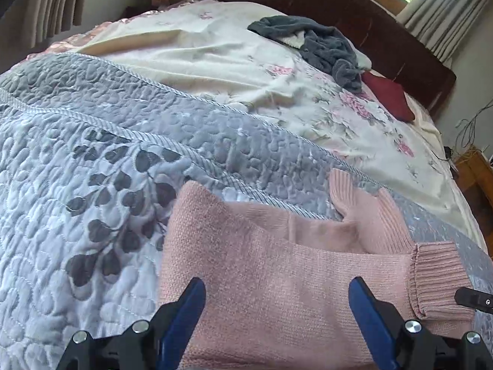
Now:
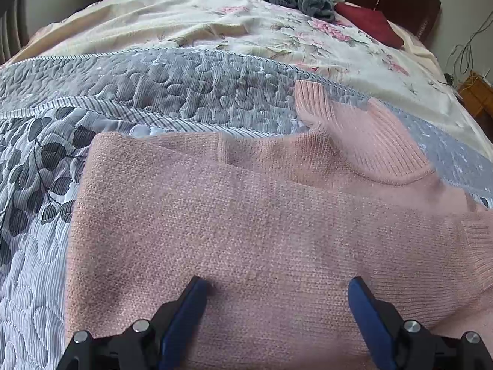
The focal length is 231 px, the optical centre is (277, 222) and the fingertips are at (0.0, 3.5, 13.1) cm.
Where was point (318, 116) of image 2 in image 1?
[345, 202]
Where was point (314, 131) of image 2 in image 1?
[347, 221]
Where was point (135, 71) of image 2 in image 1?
[226, 136]
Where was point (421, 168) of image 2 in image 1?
[407, 248]
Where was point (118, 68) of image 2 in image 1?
[211, 127]
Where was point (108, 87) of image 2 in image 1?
[207, 146]
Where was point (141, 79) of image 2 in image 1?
[232, 147]
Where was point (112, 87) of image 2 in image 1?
[210, 146]
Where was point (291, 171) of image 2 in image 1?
[327, 244]
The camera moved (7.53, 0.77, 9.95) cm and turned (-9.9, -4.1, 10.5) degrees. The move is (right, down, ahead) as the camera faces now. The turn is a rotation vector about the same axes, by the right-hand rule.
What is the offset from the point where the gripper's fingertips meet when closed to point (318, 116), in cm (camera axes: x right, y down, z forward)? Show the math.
In image 1: (345, 202)
Lens distortion: significant, but it mostly cancels in the depth
Corrected for the turn = (345, 202) rotated by (9.9, 4.1, -10.5) degrees = (357, 145)
Parallax in x = 357 - 318 = 39 px
Pixels from centre = 357 - 277 = 80 px
Depth = (focal length · move right - pixels from centre · move ahead) / parallax = (231 · 7.53 - 80 · 9.95) / 39 = (1739.43 - 796) / 39 = 943.43 / 39 = 24.2 cm
Right of the camera ≈ 4.7 cm
Down from the camera ≈ -12.2 cm
Offset = (right, down, depth) - fingertips = (4.7, -12.2, 24.2) - (0.0, 3.5, 13.1) = (4.7, -15.7, 11.1) cm
Is that point where the fingertips would close? no
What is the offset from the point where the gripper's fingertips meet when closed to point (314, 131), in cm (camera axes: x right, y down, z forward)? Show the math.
In image 1: (347, 221)
Lens distortion: small
Corrected for the turn = (347, 221) rotated by (9.9, 4.1, -10.5) degrees = (362, 165)
Parallax in x = 362 - 314 = 48 px
Pixels from centre = 362 - 277 = 85 px
Depth = (focal length · move right - pixels from centre · move ahead) / parallax = (231 · 7.53 - 85 · 9.95) / 48 = (1739.43 - 845.75) / 48 = 893.68 / 48 = 18.6 cm
Right of the camera ≈ 3.2 cm
Down from the camera ≈ -7.9 cm
Offset = (right, down, depth) - fingertips = (3.2, -7.9, 18.6) - (0.0, 3.5, 13.1) = (3.2, -11.4, 5.5) cm
Is that point where the fingertips would close? no
